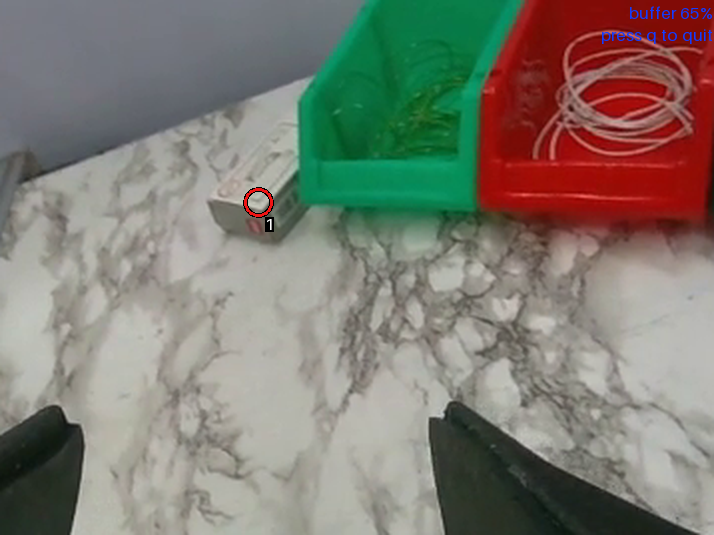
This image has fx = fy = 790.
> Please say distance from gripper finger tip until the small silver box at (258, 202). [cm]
39.3 centimetres
